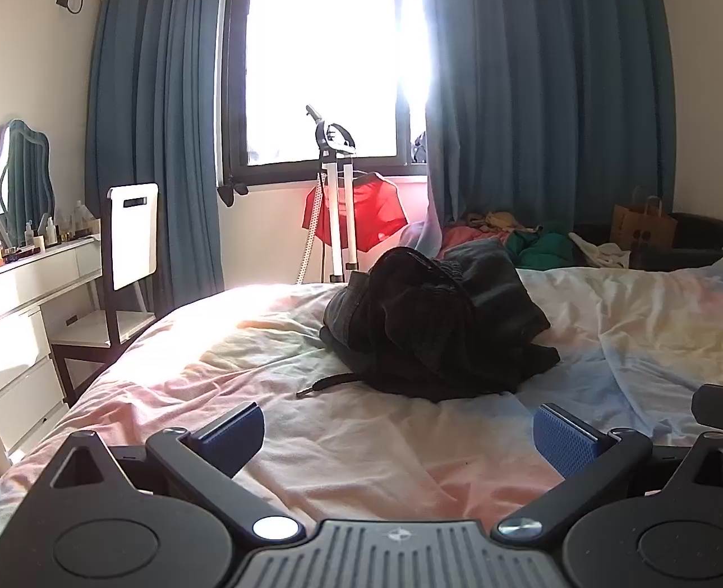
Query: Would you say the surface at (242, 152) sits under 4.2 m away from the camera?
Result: Yep.
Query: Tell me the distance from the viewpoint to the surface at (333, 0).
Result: 1.86 m.
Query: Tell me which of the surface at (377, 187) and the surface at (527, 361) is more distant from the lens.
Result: The surface at (377, 187).
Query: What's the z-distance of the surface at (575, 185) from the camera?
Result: 1.80 m.
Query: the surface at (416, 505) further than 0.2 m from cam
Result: Yep.
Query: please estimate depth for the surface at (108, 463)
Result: 0.07 m.
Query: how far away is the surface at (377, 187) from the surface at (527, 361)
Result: 1.20 m.
